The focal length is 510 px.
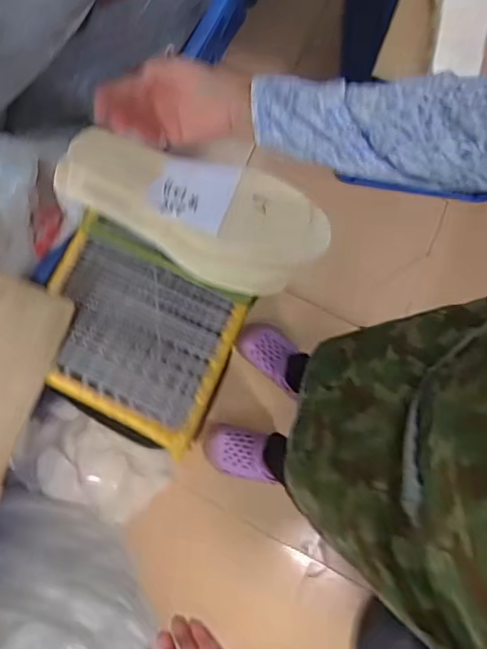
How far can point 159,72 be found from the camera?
0.428 metres

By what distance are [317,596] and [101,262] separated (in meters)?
0.922

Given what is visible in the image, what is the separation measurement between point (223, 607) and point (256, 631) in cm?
7.5

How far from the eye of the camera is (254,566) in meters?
1.243

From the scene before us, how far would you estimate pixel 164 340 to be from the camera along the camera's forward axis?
0.656 meters

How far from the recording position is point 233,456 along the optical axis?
1.203m

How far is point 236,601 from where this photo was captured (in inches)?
47.84

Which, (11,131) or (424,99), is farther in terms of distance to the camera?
(11,131)

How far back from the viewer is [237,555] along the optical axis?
4.064 feet

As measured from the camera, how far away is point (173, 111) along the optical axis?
0.462 metres

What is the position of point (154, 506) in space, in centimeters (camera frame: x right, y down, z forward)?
(-20.7, 36.6, 119.5)

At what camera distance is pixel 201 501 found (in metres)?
1.235

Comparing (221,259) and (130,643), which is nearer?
(221,259)

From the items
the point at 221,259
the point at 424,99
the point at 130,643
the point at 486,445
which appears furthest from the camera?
the point at 130,643

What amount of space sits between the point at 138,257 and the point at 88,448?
0.496m

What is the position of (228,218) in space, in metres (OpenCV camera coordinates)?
(-0.020, -0.122, 0.562)

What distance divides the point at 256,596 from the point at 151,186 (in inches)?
38.32

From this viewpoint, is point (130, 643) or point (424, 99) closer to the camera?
point (424, 99)

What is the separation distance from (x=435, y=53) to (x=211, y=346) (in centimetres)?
54.5

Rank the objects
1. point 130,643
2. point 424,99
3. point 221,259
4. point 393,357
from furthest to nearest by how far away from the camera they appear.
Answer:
1. point 130,643
2. point 393,357
3. point 221,259
4. point 424,99

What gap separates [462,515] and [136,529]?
0.950 meters

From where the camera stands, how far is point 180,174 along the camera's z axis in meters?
0.558

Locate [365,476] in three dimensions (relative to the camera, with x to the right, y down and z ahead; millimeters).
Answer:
(122, 152, 654)
